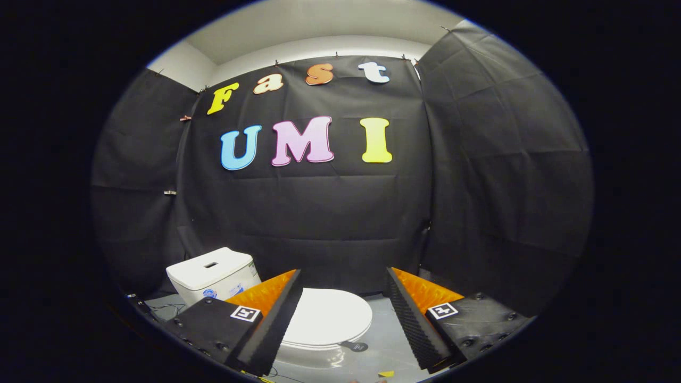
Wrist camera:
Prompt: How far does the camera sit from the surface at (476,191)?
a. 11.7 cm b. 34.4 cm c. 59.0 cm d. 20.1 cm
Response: c.

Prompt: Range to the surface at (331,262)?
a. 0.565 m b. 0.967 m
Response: b.

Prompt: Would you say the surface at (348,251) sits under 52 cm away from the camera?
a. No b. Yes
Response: a.

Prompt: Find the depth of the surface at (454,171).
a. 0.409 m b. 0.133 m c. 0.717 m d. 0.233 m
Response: c.

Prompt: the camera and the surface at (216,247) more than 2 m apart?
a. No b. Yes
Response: a.

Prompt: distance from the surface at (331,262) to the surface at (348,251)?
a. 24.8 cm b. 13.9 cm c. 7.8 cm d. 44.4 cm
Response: b.

